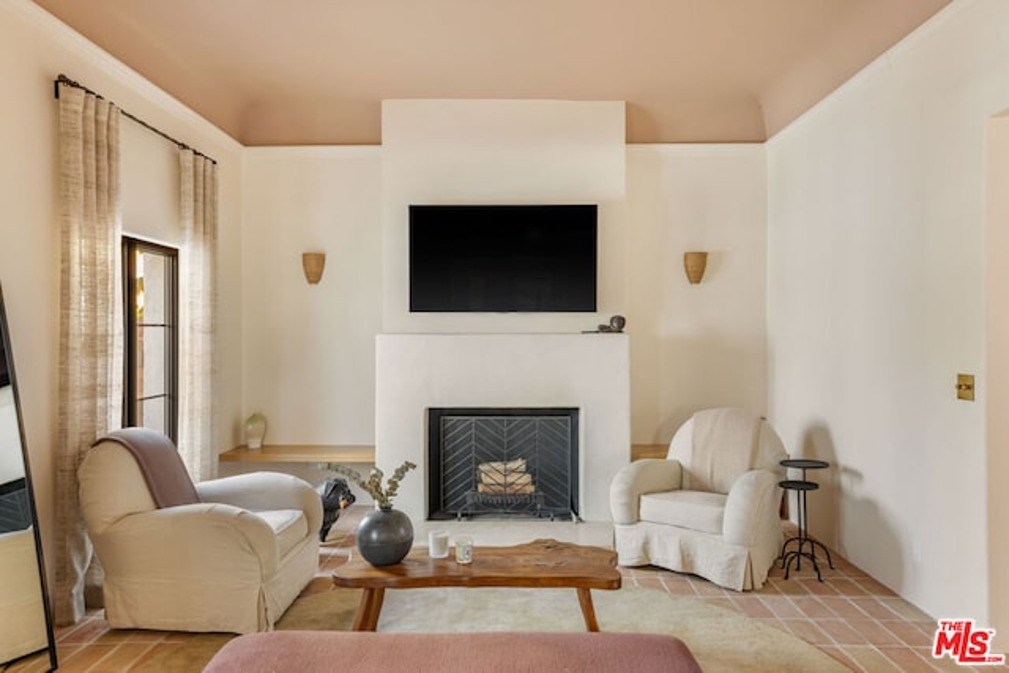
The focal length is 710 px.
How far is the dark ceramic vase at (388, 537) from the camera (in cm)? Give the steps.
Endpoints: (385, 507), (385, 567)
Actual size ≈ 25.1 cm
Size in the image = 567 - 507 = 60 px
Depth = focal length * actual size / size in the image = 710 * 25.1 / 60 = 297.0 cm
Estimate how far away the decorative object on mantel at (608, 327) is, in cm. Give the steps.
Endpoints: (583, 332), (624, 332)
Actual size ≈ 29.6 cm
Size in the image = 624 - 583 = 41 px
Depth = focal length * actual size / size in the image = 710 * 29.6 / 41 = 512.6 cm
